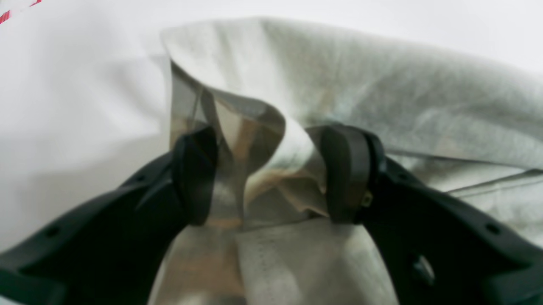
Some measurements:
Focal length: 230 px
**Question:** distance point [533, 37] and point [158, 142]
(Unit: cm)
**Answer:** Approx. 21 centimetres

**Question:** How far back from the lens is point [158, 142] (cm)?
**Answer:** Approx. 14 centimetres

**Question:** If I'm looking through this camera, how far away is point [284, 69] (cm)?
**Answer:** Approx. 11 centimetres

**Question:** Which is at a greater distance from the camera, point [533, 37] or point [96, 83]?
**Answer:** Point [96, 83]

